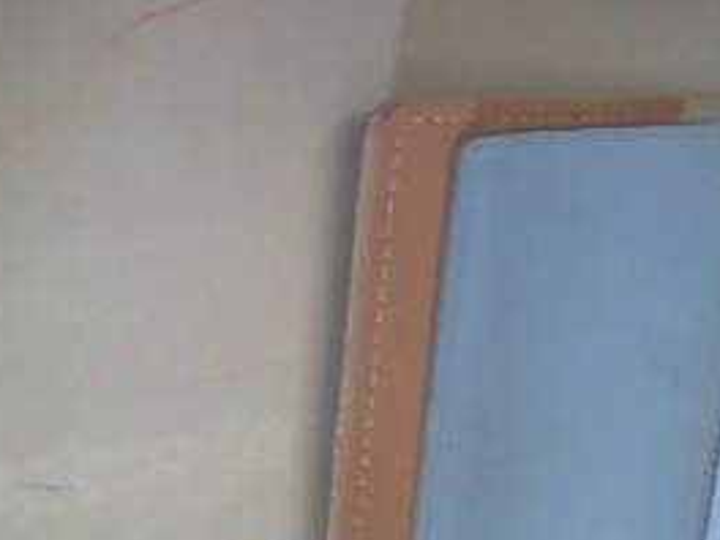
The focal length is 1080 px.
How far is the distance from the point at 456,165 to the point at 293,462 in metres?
0.05

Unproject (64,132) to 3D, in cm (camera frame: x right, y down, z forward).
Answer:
(-3.3, -1.5, 11.7)

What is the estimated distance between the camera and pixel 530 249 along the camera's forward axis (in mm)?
148

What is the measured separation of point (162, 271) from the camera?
128 millimetres

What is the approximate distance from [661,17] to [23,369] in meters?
0.10

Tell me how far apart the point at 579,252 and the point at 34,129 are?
0.255 ft

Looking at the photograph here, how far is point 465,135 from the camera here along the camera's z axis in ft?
0.47

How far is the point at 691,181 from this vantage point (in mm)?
163

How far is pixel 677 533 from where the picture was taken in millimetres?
184

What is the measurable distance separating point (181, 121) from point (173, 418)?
0.04m

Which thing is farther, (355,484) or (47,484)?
(355,484)

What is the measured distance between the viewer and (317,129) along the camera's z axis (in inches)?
5.31

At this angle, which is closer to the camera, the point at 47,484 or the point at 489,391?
the point at 47,484

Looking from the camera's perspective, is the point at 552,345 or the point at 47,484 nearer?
the point at 47,484

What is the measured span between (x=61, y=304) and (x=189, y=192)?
0.02 metres

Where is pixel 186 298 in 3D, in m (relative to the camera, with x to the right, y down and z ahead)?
(-0.021, 0.003, 0.131)

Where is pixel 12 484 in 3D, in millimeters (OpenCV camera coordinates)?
(-41, 25, 125)

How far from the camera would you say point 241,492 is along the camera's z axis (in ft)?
0.47

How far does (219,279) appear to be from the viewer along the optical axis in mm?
133

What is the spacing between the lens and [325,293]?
142 millimetres

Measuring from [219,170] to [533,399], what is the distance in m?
0.06
